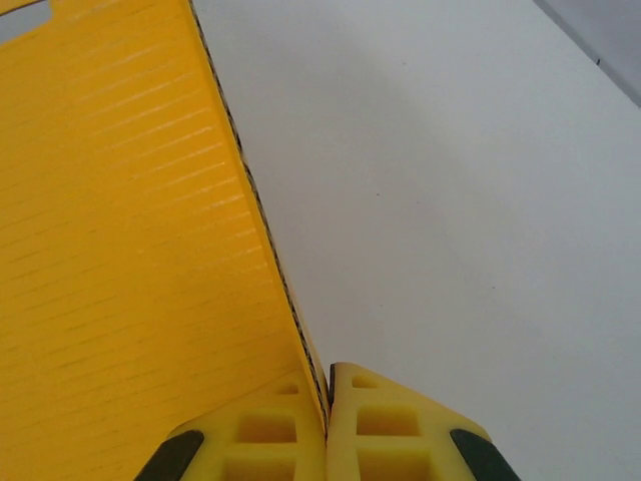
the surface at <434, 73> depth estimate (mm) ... 293
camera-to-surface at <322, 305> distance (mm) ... 230
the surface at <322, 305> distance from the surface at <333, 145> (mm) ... 105
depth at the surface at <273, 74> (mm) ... 265
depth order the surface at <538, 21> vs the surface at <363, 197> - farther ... surface at <538, 21>
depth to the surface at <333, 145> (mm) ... 259
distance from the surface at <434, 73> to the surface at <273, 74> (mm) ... 121
